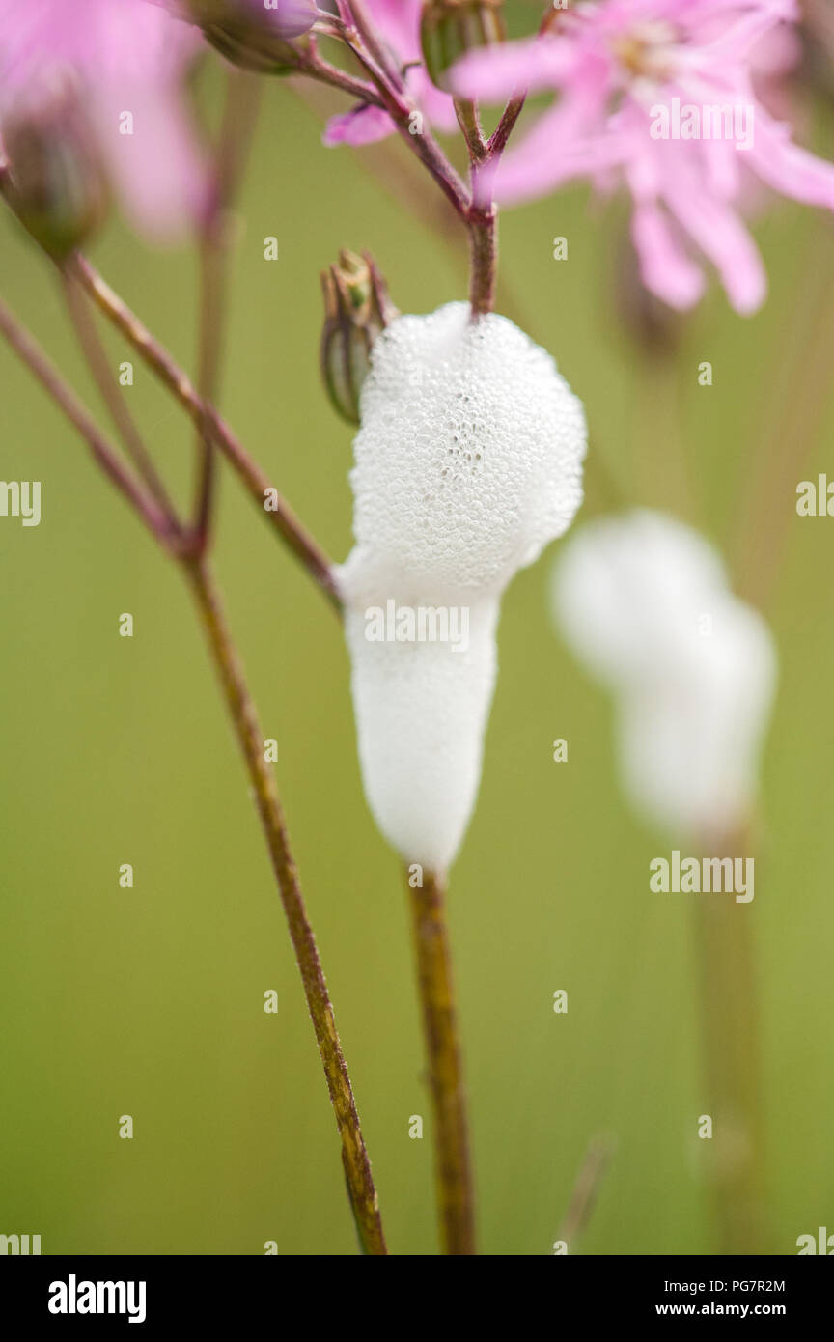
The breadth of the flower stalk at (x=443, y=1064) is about 0.2 centimeters.
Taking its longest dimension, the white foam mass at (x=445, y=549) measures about 3.1 centimeters.
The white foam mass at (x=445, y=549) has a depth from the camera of 10.5 centimeters.
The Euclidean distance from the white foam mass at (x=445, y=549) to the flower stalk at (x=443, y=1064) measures 2.8 centimeters.
